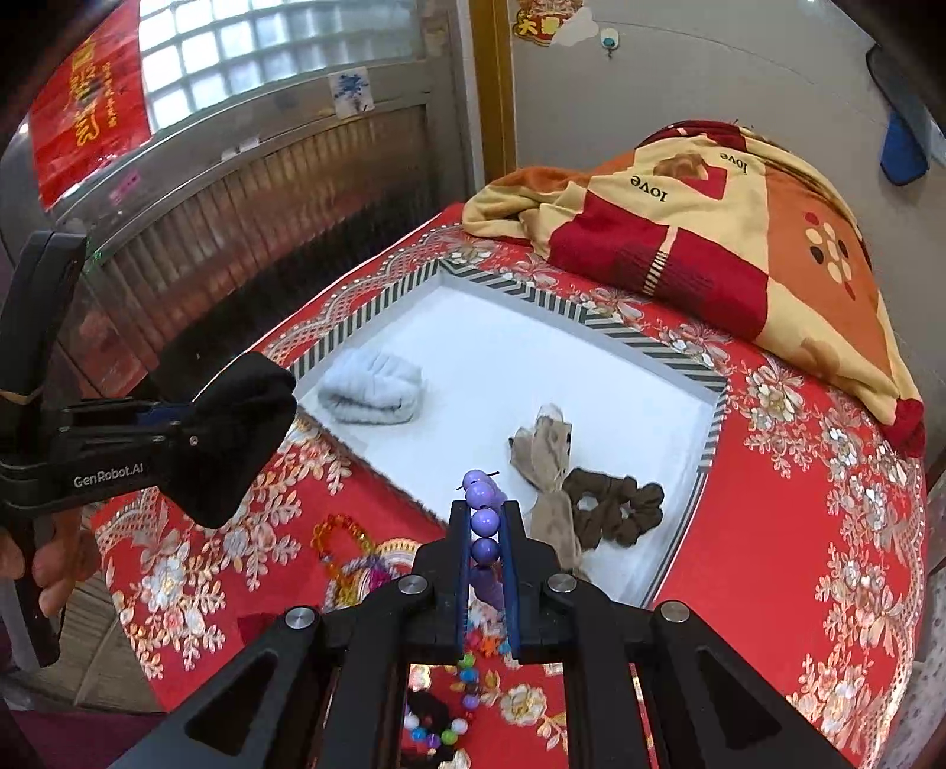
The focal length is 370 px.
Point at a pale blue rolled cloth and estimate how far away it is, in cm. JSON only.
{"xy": [373, 384], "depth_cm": 27.8}
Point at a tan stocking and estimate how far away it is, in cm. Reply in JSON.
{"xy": [543, 467], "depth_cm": 23.6}
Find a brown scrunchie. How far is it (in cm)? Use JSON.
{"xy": [615, 502], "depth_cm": 22.4}
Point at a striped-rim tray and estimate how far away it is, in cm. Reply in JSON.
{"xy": [651, 345], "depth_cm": 29.3}
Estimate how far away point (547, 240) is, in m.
0.410
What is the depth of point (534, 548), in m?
0.096
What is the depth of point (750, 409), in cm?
28.2
